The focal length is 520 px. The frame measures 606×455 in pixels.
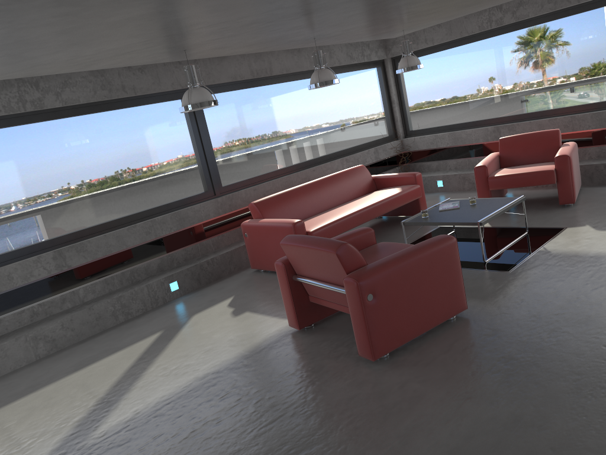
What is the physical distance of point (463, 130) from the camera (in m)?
9.06

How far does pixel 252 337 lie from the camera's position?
4693 millimetres

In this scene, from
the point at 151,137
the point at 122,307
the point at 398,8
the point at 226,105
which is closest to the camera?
the point at 398,8

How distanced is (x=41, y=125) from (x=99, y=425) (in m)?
3.54

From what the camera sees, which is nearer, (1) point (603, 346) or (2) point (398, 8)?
(1) point (603, 346)

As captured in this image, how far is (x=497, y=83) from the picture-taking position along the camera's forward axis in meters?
8.49

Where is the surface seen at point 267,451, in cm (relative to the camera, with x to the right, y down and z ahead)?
(-21, 129, 303)

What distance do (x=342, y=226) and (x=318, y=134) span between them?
2741 millimetres

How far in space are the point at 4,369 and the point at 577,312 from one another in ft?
16.9

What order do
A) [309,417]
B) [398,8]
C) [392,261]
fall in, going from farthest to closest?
[398,8], [392,261], [309,417]

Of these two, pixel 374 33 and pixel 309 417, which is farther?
pixel 374 33

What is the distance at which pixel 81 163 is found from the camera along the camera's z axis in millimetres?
6074

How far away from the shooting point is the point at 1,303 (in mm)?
5397

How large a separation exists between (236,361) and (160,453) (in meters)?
1.15

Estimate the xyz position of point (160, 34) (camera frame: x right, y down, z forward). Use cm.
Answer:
(-111, -150, 408)

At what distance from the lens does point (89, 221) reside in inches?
242

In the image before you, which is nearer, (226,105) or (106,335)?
(106,335)

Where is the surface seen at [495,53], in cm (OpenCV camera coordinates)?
(306, -277, 837)

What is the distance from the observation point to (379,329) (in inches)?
146

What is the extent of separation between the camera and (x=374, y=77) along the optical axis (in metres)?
9.59

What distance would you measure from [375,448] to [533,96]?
6967mm

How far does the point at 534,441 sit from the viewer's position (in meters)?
2.64

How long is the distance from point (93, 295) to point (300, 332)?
9.18ft
